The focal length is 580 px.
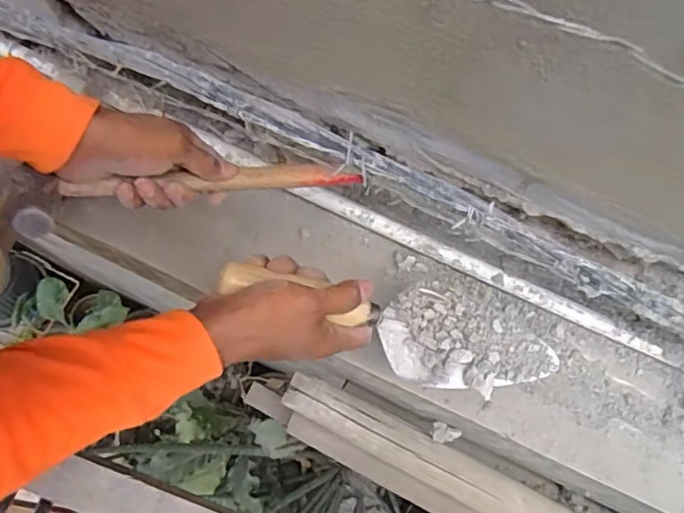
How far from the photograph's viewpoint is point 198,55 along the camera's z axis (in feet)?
1.767

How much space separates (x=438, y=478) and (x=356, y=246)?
303mm

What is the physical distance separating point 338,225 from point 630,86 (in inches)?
13.97

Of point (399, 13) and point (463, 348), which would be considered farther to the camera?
point (463, 348)

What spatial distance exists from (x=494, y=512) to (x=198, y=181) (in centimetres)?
53.0

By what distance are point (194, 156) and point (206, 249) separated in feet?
0.590

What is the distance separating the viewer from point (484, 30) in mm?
353

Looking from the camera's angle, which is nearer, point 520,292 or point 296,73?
point 296,73

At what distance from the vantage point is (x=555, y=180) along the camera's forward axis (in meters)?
0.490

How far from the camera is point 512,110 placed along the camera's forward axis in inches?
16.55

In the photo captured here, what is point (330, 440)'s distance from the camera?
0.801 metres

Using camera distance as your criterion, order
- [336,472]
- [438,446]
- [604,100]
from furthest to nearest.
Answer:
[336,472] > [438,446] > [604,100]

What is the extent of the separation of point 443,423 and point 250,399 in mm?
317

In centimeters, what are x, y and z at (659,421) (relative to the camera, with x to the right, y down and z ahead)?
(32.8, 17.0, 60.1)

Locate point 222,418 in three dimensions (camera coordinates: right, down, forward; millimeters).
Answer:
(-343, 466, 1679)

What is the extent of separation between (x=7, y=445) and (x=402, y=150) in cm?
40.0

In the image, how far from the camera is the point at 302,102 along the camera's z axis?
1.783 ft

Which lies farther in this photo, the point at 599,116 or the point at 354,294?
the point at 354,294

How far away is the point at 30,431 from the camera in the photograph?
356 millimetres

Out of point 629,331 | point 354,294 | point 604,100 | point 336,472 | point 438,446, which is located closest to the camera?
point 604,100

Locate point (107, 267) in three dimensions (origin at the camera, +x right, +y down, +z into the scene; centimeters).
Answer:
(-61.8, 2.8, 153.5)

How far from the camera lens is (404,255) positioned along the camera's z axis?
0.638m

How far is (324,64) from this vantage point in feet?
1.520
